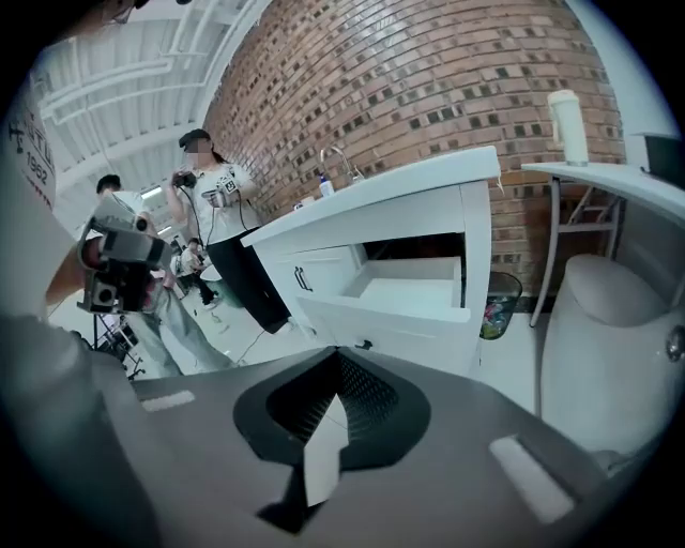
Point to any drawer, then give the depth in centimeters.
(412, 291), 39.7 centimeters
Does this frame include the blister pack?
Nope
